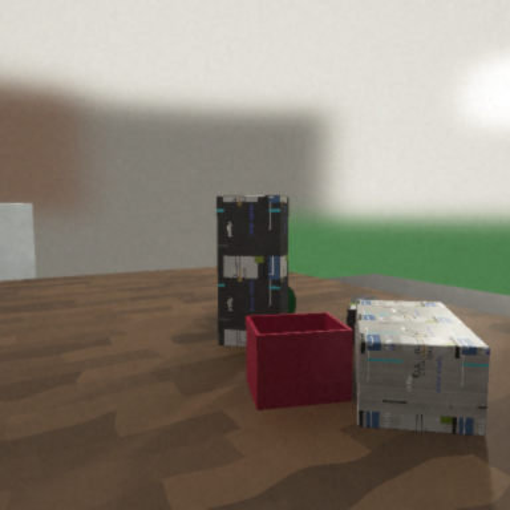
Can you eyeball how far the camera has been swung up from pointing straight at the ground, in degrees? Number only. 85
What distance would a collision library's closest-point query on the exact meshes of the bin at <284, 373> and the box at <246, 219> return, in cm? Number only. 8
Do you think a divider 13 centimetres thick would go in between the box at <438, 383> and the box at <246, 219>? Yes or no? No.
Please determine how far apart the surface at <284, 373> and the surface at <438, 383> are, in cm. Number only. 11
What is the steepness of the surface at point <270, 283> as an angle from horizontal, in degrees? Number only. 90
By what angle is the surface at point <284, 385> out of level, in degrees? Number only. 90
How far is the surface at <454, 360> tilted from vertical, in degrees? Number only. 0
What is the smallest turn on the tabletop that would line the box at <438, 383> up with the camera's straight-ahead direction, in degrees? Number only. 12
